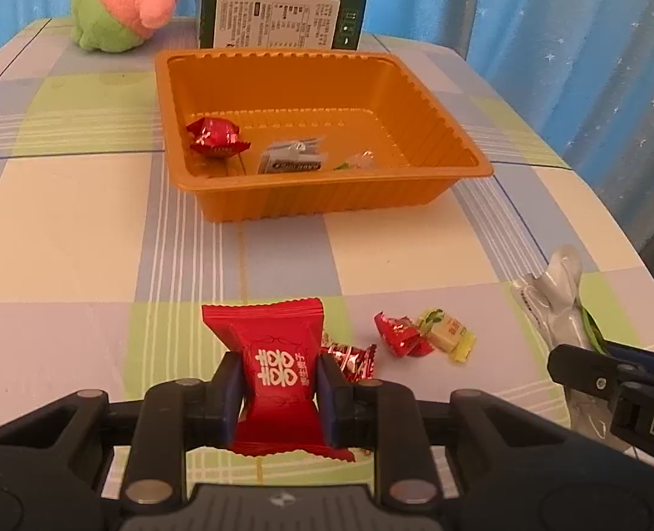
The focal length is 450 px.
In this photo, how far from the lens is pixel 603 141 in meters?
0.969

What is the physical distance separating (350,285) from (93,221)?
207 millimetres

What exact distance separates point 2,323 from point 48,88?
33.5 centimetres

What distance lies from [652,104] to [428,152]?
881mm

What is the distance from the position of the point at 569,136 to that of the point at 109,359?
1.117 metres

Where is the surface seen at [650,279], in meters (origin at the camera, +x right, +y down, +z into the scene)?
(0.380, 0.019, 0.427)

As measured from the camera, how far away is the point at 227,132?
0.372 meters

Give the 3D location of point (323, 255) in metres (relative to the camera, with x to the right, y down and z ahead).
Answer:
(-0.003, -0.008, 0.351)

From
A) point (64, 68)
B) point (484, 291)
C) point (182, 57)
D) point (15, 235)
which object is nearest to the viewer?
point (15, 235)

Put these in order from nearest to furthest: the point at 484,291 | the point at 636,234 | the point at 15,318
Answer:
1. the point at 15,318
2. the point at 484,291
3. the point at 636,234

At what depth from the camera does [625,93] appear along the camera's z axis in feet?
2.811

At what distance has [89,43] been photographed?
49.3 centimetres

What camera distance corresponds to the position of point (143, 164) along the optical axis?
0.376m

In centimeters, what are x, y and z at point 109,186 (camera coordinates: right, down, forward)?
(-18.6, -6.8, 35.0)

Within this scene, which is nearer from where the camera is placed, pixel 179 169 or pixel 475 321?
pixel 179 169

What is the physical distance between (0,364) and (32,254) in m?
0.095

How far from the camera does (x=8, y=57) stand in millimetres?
473

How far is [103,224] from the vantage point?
12.60 inches

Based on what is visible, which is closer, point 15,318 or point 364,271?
point 15,318

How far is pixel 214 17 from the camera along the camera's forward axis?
0.465 m

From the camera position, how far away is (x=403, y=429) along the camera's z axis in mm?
84

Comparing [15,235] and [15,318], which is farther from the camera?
[15,235]

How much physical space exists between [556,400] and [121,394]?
30.3cm
